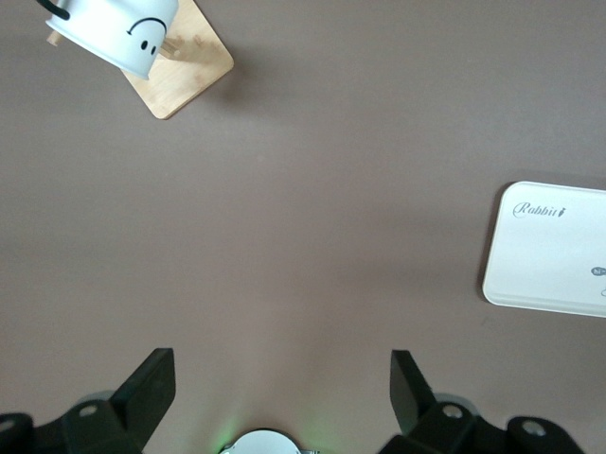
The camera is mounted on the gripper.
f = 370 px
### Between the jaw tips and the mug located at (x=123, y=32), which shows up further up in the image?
In the image, the mug located at (x=123, y=32) appears further up.

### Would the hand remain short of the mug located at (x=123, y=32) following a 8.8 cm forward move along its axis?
Yes

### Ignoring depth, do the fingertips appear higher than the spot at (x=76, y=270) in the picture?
No.

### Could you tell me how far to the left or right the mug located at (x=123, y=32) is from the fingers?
15.6 cm to the left to line up with the mug located at (x=123, y=32).

